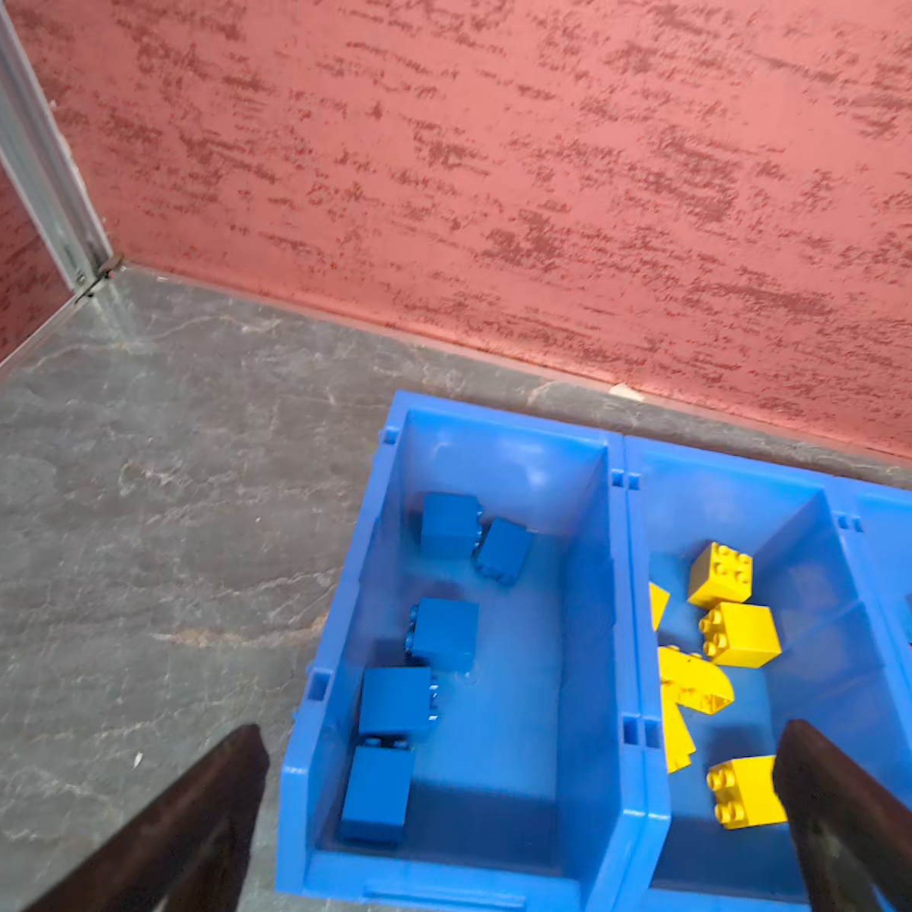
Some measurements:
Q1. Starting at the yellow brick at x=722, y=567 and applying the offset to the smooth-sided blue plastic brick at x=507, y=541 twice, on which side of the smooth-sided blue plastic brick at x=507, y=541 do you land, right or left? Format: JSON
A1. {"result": "left"}

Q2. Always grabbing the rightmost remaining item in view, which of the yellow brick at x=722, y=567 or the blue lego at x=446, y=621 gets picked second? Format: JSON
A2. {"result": "the blue lego"}

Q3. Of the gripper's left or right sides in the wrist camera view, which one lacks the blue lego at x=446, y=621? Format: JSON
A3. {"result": "right"}

